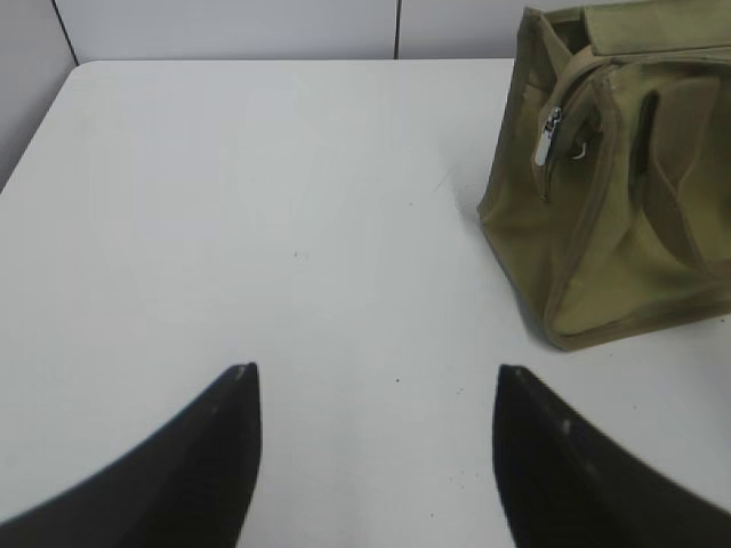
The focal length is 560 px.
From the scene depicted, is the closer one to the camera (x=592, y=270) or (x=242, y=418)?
(x=242, y=418)

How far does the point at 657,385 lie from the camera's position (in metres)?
0.388

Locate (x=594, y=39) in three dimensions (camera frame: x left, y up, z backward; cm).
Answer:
(-13.2, 12.4, -32.6)

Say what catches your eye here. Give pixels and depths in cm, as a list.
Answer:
- bag (624,183): 32.1 cm
- white table (252,228): 48.7 cm

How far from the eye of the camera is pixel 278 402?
37.7cm

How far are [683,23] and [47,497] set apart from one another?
0.478m

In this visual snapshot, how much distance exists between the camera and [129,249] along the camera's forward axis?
46.9 centimetres

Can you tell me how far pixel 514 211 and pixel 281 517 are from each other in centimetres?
27.7

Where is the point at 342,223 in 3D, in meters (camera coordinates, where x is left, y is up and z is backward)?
(0.021, 0.028, -0.492)

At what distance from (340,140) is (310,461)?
0.333 m

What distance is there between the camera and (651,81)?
295mm

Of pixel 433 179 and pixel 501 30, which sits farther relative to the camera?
pixel 501 30

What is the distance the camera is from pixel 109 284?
443 millimetres

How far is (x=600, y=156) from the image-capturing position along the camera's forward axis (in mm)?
315

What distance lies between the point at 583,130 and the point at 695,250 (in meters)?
0.105

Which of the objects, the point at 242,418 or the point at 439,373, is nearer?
the point at 242,418

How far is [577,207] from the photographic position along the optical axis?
1.228 feet

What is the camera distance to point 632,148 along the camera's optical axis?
30.9cm
